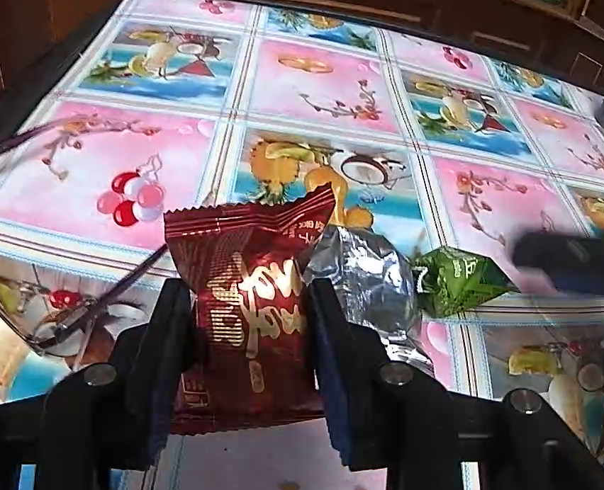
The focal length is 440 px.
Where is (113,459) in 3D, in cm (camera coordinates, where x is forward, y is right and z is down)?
(6.7, -3.2, 4.1)

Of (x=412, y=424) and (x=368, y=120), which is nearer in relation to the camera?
(x=412, y=424)

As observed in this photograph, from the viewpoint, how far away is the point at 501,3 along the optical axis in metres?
1.086

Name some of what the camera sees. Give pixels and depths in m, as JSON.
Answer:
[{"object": "dark red foil snack packet", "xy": [250, 302], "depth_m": 0.103}]

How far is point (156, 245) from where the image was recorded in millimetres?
226

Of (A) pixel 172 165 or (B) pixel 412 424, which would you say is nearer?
(B) pixel 412 424

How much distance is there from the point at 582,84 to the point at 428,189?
466mm

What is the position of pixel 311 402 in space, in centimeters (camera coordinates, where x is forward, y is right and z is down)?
(10.8, 0.3, 4.1)

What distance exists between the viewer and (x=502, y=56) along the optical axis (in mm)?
522

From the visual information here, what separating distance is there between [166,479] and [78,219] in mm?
152

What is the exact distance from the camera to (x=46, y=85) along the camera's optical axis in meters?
0.301

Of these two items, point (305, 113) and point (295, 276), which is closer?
point (295, 276)

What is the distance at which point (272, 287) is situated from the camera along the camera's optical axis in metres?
0.104

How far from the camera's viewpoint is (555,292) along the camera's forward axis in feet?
0.847

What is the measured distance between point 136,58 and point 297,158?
19.0 cm

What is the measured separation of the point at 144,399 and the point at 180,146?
0.236m

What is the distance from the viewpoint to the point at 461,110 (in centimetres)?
40.1

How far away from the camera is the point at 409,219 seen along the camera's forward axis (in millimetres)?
279
